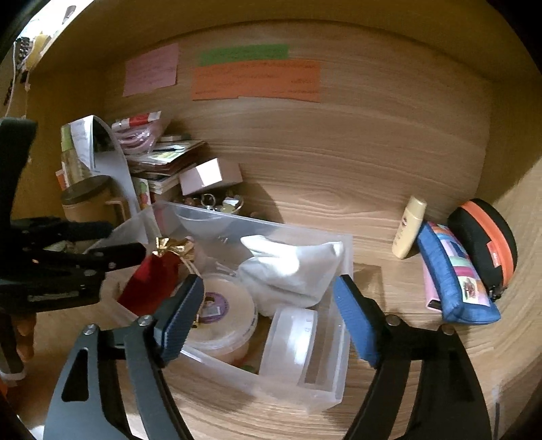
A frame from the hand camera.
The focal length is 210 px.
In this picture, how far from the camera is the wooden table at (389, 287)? Roughly 24.1 centimetres from the viewpoint.
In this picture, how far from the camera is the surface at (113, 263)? Roughly 11.9 centimetres from the viewpoint.
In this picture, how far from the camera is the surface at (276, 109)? Roughly 27.6 centimetres from the viewpoint.
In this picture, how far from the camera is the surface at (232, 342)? Roughly 11.7 centimetres from the viewpoint.
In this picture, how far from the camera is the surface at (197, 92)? Roughly 28.4 centimetres from the viewpoint.
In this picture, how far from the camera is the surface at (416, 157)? Roughly 25.0 centimetres from the viewpoint.
